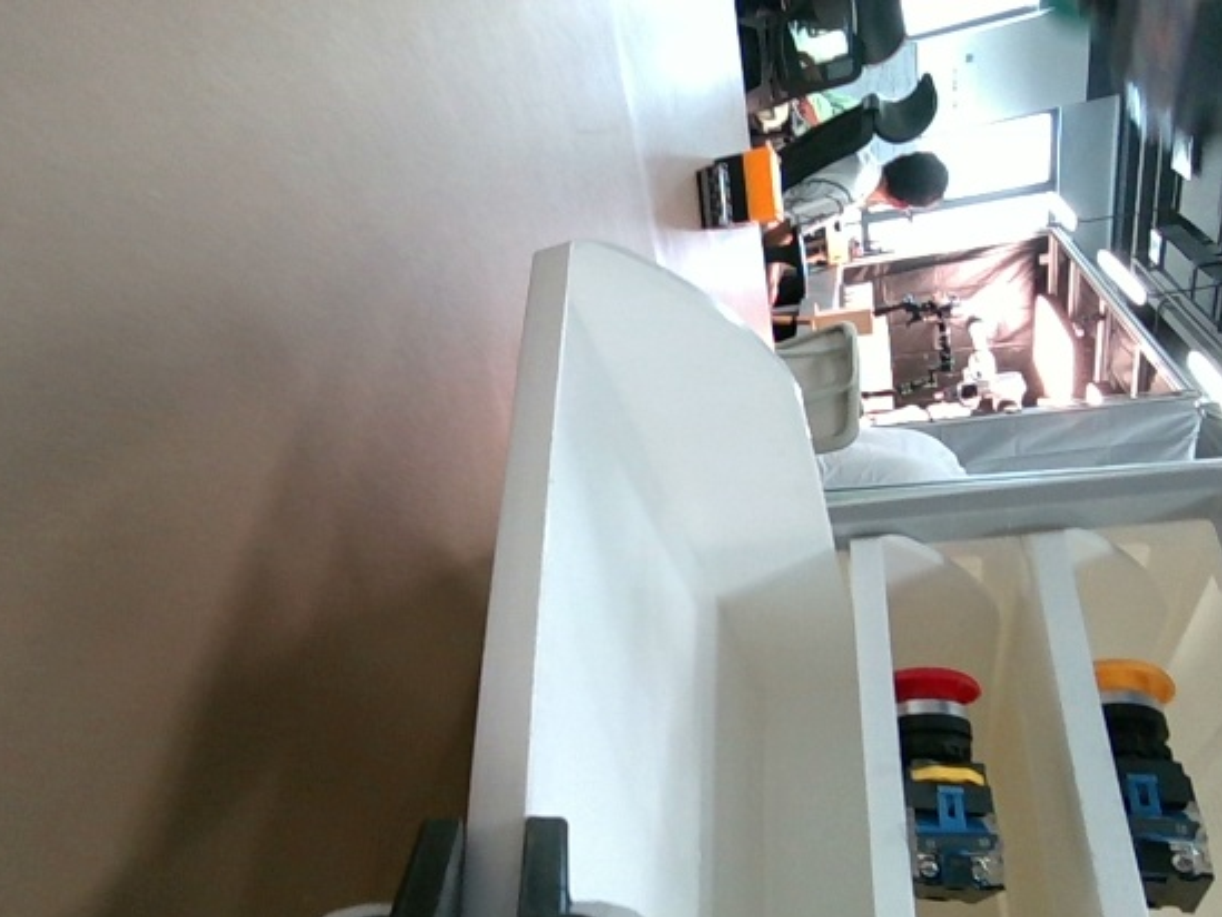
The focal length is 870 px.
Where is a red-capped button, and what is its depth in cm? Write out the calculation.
Pixel: (920, 684)
Edge pixels: (895, 684), (977, 687)
Apparent span = √((977 − 895)² + (687 − 684)²) = 82 px
Real span ≈ 2.8 cm
Depth = focal length × real span / apparent span = 870 × 2.8 / 82 = 29.7 cm
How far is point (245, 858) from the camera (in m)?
0.222
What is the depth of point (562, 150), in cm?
50.1
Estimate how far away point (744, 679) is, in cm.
36.3
